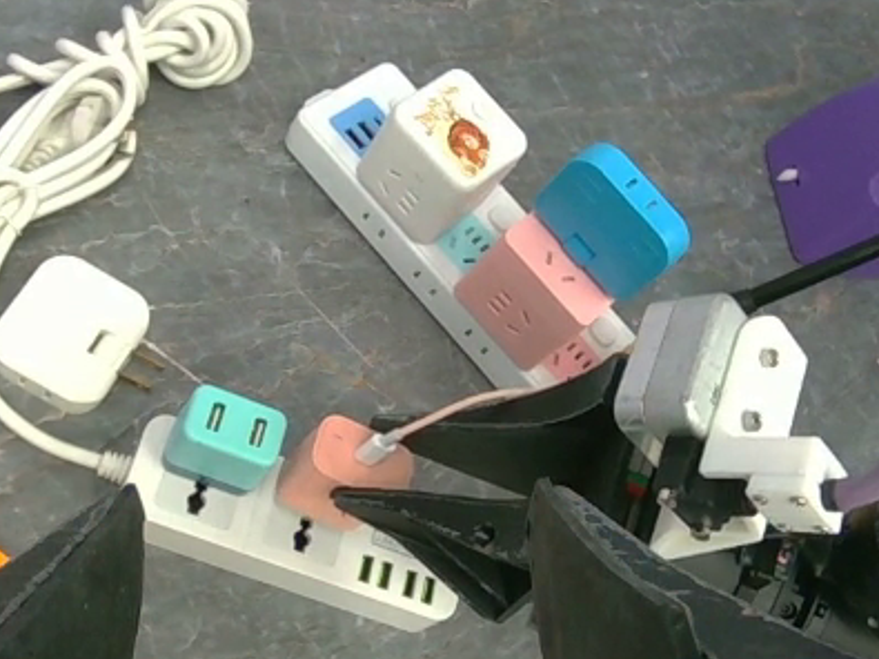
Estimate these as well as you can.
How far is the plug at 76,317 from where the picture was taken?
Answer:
~44.0 cm
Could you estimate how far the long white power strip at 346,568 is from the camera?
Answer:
~42.6 cm
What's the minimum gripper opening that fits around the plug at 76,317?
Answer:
~5.6 cm
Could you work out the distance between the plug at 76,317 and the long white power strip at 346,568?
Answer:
~16.7 cm
